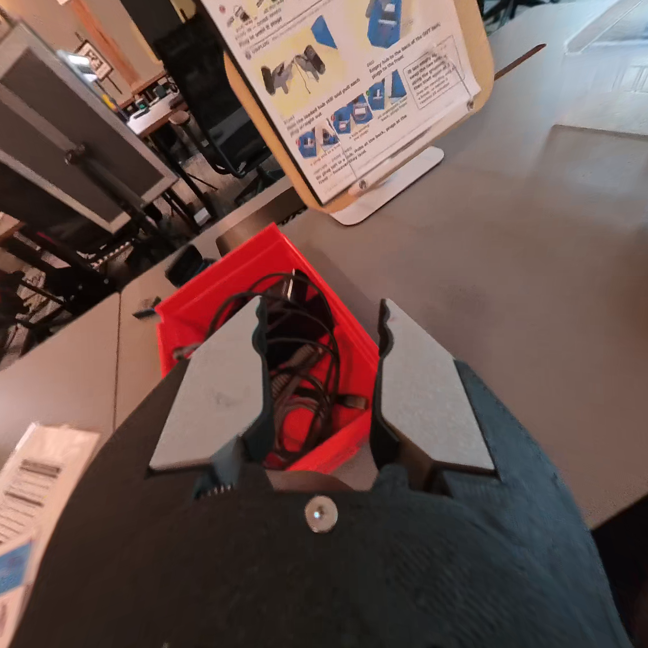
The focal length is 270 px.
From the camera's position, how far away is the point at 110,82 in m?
3.57

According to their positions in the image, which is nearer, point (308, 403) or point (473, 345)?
point (473, 345)

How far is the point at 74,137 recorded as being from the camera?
564 mm

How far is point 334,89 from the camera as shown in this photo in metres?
0.35

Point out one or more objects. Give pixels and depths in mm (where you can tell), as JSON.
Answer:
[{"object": "grey table", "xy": [490, 298], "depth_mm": 325}, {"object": "tilted board", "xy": [350, 87], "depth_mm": 356}, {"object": "printed paper", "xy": [31, 490], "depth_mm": 437}, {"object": "red bin", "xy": [213, 306]}]

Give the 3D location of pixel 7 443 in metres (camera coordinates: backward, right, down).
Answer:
(-0.525, -0.611, 0.230)

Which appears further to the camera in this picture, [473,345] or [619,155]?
[619,155]

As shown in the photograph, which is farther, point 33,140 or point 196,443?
point 33,140

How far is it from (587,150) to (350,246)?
352 mm

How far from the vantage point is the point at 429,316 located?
343 mm

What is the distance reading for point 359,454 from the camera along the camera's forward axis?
11.47 inches

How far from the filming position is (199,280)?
1.290 feet

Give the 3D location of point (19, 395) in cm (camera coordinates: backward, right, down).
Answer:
(-59.6, -66.7, 15.6)

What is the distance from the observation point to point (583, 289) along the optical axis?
0.29 metres

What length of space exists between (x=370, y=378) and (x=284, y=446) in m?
0.13

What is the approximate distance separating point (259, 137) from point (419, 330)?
2.00 meters

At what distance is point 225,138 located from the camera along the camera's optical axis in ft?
5.19

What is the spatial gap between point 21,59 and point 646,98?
95.3cm
